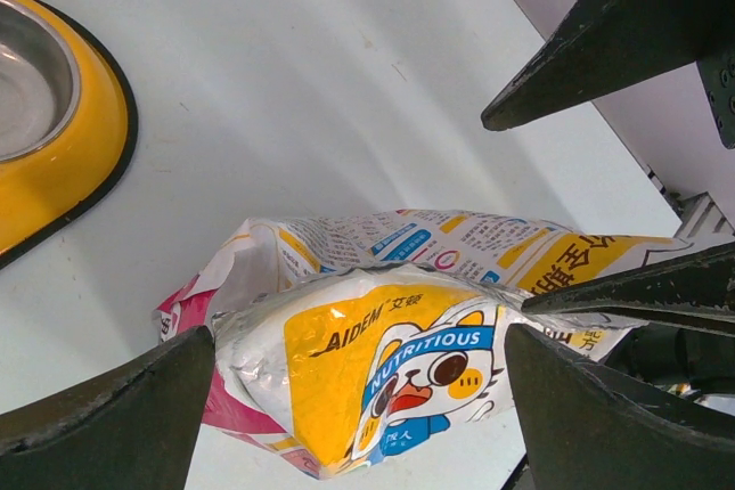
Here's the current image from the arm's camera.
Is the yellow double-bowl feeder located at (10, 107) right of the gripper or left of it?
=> Left
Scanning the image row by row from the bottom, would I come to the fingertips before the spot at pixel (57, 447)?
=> No
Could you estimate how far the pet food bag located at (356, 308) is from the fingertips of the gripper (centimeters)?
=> 4.1 centimeters
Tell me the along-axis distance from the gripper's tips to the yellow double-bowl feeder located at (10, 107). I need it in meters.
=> 0.261 meters
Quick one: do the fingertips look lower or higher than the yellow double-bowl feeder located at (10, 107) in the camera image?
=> Lower
